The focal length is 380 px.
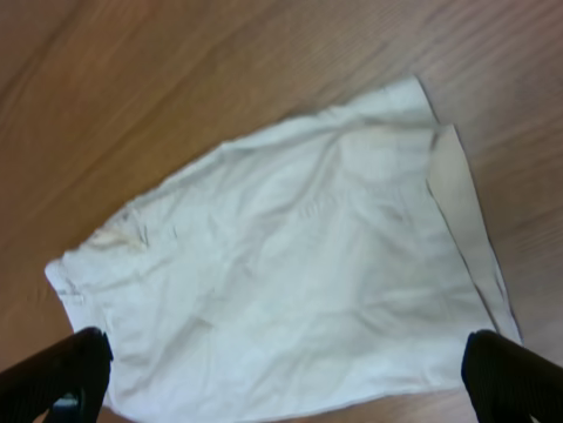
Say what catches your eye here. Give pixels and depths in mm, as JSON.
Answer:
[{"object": "shorts", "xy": [290, 259], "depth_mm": 391}]

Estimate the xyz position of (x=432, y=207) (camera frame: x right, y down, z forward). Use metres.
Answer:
(0.135, -0.004, 0.339)

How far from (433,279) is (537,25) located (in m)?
0.22

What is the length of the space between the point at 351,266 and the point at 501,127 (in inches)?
7.10

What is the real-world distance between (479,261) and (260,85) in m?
0.26

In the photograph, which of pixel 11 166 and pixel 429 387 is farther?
pixel 11 166

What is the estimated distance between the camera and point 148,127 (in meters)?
0.45

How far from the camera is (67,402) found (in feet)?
0.27

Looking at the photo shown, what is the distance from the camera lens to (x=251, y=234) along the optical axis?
0.40m

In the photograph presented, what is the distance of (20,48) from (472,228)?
0.59m

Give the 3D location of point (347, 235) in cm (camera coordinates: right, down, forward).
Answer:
(6.5, 2.4, 37.3)

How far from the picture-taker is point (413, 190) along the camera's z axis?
0.34 metres

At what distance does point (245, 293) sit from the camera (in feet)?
1.29

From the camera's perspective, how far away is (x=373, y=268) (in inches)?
14.59

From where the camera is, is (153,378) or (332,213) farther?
(153,378)

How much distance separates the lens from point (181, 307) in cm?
44.2

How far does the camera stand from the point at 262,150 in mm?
387

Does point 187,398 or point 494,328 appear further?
point 187,398
